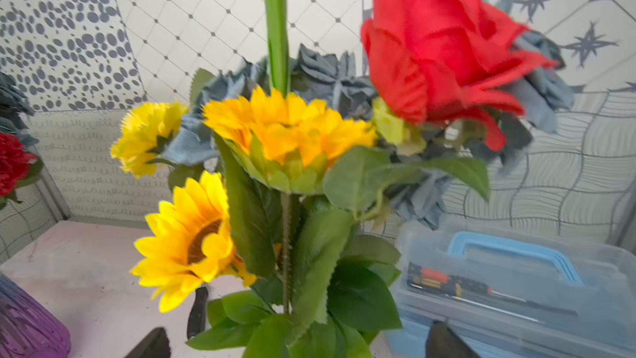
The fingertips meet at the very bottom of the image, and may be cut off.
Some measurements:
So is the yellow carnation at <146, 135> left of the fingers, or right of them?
left
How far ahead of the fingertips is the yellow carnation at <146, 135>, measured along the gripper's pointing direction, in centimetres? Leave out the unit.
16.1
